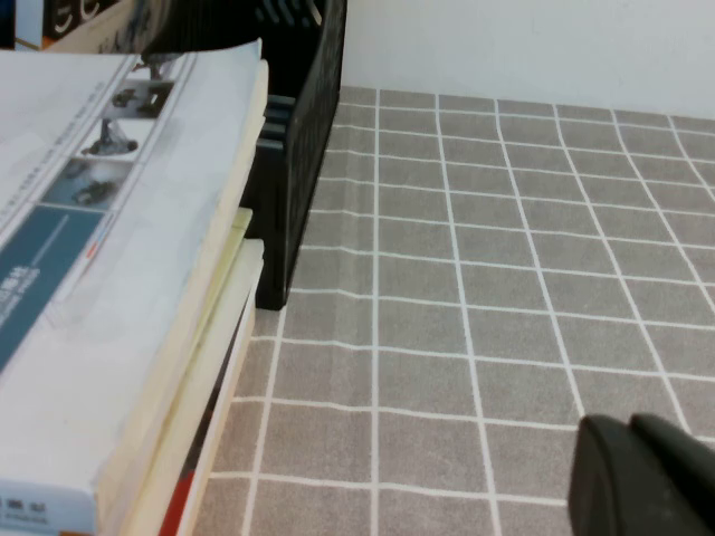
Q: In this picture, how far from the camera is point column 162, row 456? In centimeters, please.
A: About 20.7cm.
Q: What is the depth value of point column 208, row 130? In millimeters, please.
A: About 265mm.
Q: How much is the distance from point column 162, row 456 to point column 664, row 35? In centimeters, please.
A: About 51.6cm.
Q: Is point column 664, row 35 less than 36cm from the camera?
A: No.
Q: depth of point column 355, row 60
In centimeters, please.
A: About 55.1cm.
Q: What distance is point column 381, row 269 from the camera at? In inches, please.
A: About 15.2in.
